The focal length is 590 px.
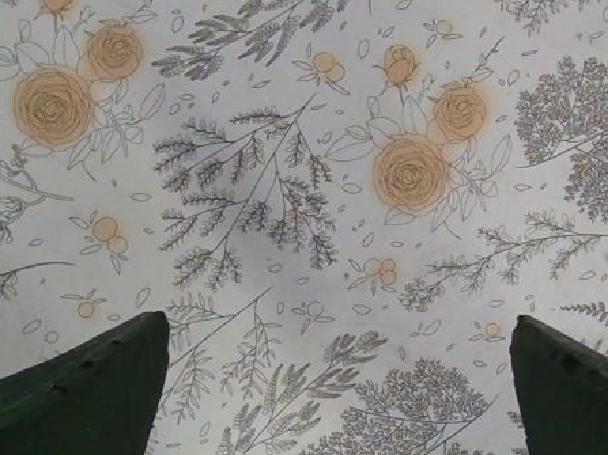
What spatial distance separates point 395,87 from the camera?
0.299 metres

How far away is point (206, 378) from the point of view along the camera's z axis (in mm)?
303

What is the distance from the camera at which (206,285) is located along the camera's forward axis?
0.992ft

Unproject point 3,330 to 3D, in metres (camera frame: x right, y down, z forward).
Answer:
(-0.152, 0.053, 0.304)

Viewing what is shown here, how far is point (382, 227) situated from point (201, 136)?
0.103m

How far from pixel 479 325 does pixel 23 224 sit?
9.40 inches

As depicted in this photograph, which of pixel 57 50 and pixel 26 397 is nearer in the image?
pixel 26 397

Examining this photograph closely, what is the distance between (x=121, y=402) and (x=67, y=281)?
0.659 feet

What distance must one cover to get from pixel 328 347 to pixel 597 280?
14.8 cm

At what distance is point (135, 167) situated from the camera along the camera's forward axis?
301 mm

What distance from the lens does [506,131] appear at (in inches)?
11.78

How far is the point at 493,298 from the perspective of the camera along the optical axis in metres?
0.301

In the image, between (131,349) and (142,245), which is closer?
(131,349)

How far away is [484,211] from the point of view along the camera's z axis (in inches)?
11.82

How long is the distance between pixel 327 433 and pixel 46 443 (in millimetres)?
232

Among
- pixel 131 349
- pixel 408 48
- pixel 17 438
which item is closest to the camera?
pixel 17 438

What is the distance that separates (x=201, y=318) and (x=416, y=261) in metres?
0.115

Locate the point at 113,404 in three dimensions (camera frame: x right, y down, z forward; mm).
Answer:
(-37, 35, 116)

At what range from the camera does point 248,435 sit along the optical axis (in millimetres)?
304

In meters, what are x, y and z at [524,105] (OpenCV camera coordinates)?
(0.115, -0.064, 0.299)

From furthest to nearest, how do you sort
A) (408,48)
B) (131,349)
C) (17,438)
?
1. (408,48)
2. (131,349)
3. (17,438)

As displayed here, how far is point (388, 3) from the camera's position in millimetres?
298
